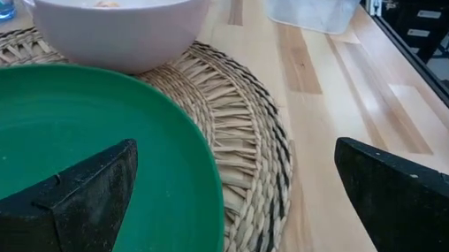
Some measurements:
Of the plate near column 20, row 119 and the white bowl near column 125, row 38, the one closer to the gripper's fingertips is the white bowl.
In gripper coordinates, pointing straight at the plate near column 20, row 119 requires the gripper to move down.
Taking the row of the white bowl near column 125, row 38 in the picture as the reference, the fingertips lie below it.
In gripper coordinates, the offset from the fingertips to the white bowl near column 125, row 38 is 3.2 inches to the left, 1.0 inches up and 5.5 inches forward.
